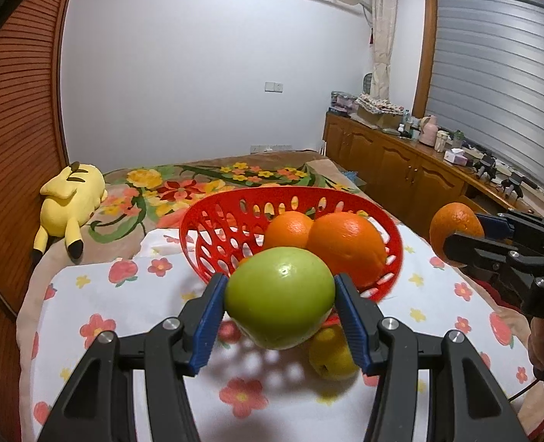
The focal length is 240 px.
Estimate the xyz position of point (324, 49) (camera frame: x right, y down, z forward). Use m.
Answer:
(0.473, -1.595, 1.726)

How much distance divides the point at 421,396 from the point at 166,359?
10.56 inches

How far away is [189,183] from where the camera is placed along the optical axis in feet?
3.60

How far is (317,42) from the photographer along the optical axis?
166.7 cm

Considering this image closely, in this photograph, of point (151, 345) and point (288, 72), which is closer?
point (151, 345)

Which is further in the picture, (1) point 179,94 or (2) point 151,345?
(1) point 179,94

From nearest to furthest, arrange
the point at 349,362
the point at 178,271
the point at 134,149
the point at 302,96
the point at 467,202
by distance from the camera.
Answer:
the point at 349,362 → the point at 178,271 → the point at 467,202 → the point at 134,149 → the point at 302,96

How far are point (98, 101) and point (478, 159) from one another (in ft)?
9.20

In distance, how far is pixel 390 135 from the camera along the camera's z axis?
1.50 meters

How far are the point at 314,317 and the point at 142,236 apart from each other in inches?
31.92

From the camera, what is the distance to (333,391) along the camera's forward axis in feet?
0.60

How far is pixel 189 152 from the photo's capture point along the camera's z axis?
1914 mm

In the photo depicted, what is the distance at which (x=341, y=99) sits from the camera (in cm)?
190.0

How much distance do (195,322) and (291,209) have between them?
0.929ft

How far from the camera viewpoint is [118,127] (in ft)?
5.03

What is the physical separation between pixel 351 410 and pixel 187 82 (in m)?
2.04

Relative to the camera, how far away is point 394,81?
1.66 meters

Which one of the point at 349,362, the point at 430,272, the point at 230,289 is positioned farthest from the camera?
the point at 430,272

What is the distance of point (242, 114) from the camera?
6.218ft

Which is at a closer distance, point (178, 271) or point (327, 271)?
point (327, 271)

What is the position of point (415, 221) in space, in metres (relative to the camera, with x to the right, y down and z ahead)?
(0.961, 0.005, 1.376)

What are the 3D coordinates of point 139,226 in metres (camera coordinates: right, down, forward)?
(-0.497, 0.022, 0.786)

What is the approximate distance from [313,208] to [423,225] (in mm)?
1341
